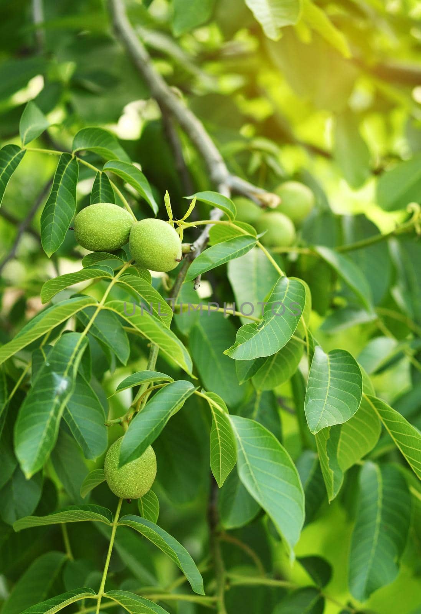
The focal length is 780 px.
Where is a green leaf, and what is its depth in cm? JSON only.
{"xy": [47, 403], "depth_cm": 55.5}
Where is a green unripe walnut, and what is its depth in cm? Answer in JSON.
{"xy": [129, 472], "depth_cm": 60.7}
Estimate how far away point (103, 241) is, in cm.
65.3
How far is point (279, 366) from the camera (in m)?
0.712
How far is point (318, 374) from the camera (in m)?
0.635
